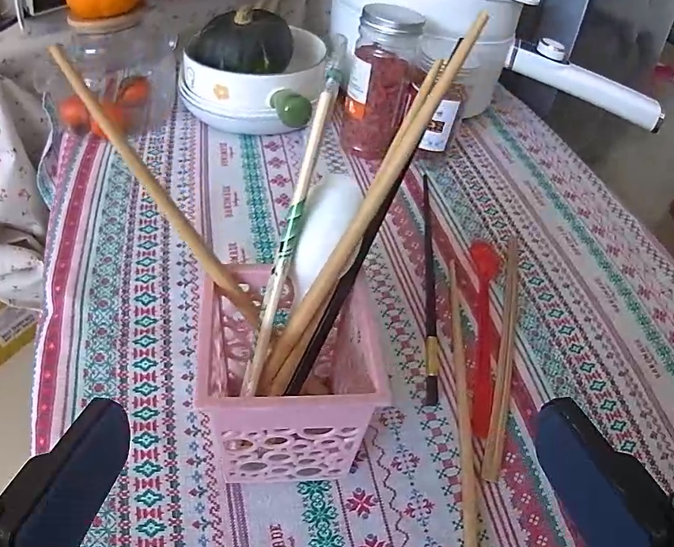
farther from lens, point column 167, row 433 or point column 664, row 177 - point column 664, row 177
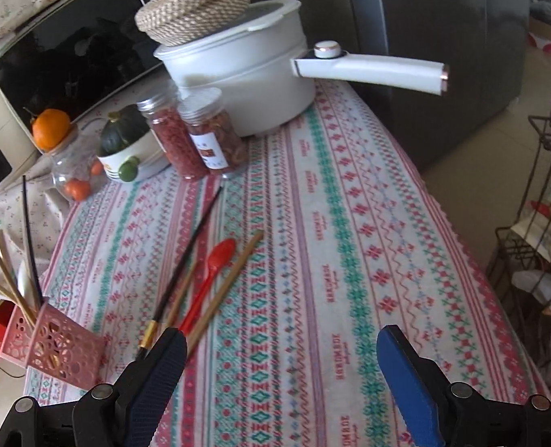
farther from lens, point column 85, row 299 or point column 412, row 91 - point column 412, row 91
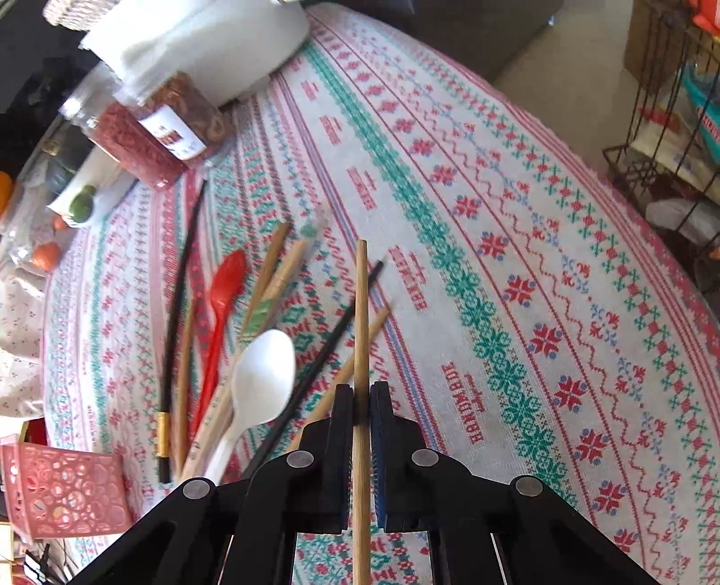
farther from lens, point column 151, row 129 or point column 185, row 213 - point column 185, row 213
